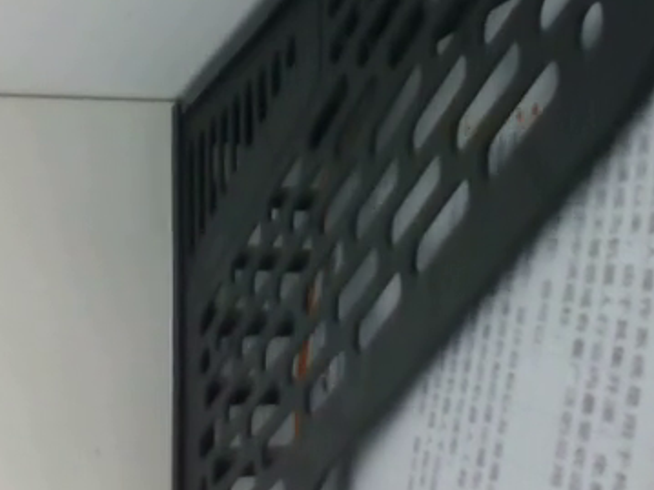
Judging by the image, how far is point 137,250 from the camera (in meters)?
0.422

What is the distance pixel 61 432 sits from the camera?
39.3 centimetres

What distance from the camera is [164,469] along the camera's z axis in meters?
0.406

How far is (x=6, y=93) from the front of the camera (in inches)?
16.29

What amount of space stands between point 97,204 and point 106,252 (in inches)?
0.73

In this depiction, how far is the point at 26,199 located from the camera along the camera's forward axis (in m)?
0.408

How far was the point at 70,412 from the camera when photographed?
1.302 ft

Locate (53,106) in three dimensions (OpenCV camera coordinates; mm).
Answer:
(-104, -53, 422)

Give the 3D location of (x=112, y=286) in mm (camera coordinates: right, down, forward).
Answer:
(-80, 15, 414)

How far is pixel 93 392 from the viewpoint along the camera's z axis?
402 millimetres

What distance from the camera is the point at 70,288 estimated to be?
407 millimetres

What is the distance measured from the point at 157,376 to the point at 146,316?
0.075 ft

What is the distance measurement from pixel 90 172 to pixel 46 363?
7.4 centimetres

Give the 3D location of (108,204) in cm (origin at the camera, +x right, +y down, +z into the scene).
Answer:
(-8.3, -1.5, 42.1)

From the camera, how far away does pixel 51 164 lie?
0.416m
